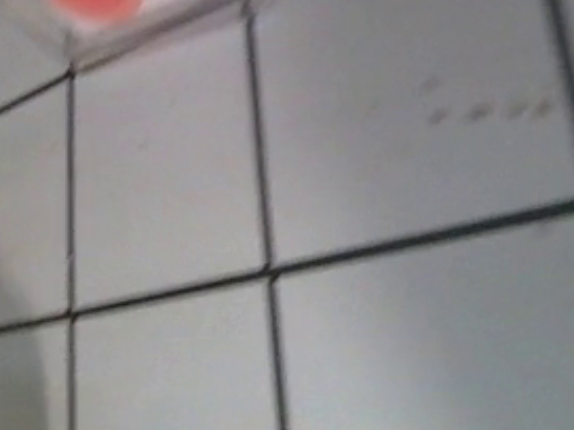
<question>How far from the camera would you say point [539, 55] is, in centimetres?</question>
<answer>21.2</answer>
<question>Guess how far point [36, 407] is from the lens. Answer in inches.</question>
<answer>12.8</answer>
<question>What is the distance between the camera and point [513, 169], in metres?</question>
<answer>0.214</answer>
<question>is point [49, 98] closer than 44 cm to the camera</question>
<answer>Yes</answer>
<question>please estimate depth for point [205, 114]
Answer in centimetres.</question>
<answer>28.6</answer>
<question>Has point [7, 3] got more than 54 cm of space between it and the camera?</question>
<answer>No</answer>
